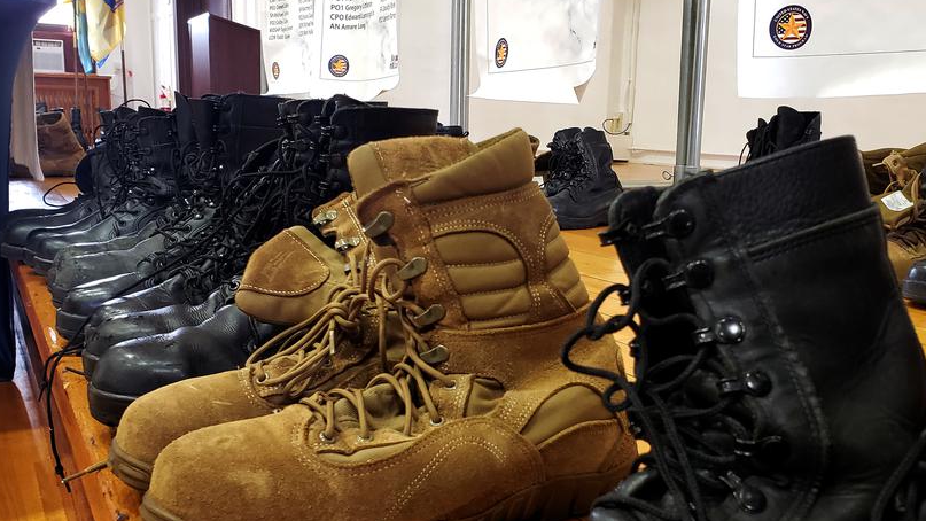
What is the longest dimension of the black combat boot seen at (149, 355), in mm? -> About 344 mm.
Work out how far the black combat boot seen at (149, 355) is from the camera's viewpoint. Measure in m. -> About 0.987 m.
